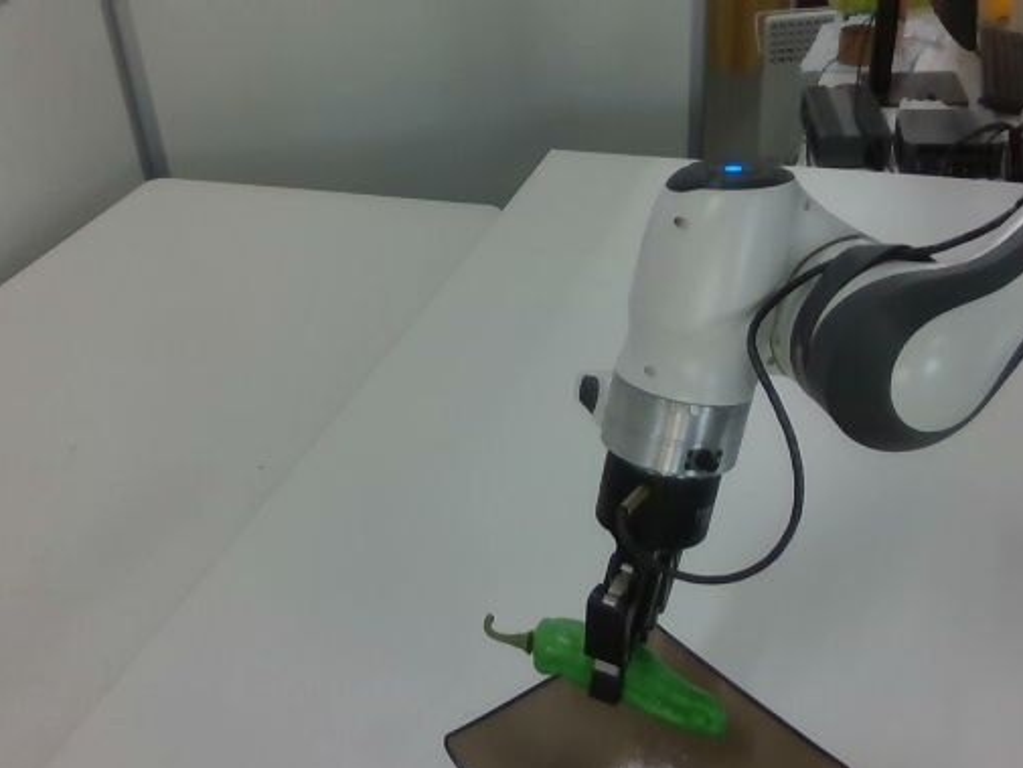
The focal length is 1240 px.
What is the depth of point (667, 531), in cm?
76.7
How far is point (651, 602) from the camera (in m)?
0.80
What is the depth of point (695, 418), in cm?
72.8
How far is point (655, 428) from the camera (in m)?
0.73
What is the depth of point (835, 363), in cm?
66.7
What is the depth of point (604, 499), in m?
0.78
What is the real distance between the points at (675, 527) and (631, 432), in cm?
6.9
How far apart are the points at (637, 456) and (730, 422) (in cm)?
5.9
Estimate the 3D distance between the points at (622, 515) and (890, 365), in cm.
19.5
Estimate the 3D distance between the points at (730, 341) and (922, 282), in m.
0.11
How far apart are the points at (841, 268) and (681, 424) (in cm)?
12.6
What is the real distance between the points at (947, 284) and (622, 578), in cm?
26.1
